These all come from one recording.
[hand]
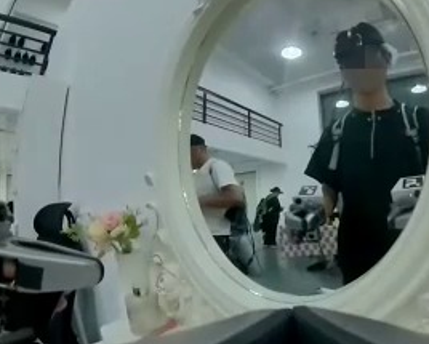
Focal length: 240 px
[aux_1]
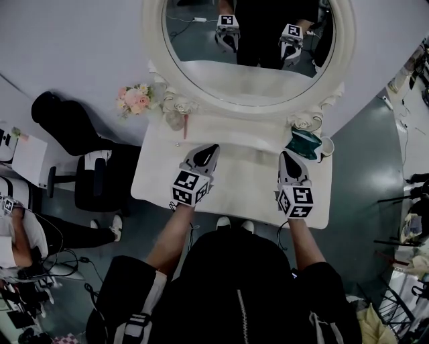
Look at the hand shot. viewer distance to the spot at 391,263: 8 inches
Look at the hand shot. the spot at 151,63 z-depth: 25 inches
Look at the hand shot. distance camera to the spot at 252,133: 17 inches
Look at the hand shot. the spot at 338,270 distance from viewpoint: 11 inches
